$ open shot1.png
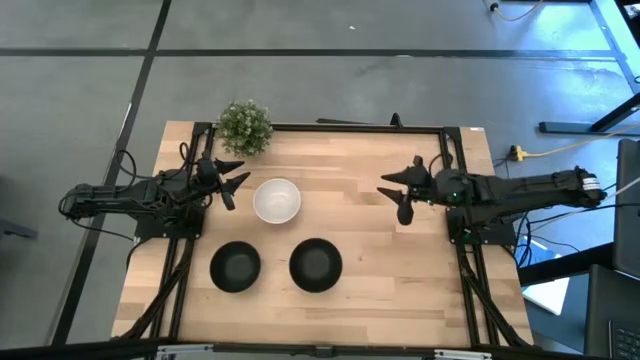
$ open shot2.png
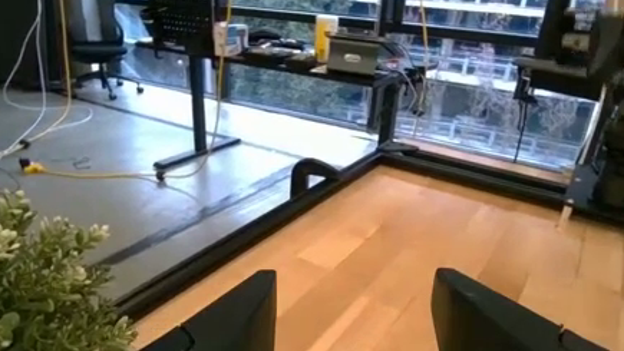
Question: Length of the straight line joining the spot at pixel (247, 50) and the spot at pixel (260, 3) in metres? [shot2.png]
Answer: About 1.37 m

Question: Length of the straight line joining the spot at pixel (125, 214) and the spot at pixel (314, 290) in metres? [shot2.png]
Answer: About 1.97 m

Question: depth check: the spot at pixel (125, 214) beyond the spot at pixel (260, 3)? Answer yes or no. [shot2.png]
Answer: No

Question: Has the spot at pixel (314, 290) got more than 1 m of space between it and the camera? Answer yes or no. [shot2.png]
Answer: No

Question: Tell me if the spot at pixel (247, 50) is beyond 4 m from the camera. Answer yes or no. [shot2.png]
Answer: No

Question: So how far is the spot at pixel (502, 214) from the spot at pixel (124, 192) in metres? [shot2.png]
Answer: About 2.17 m

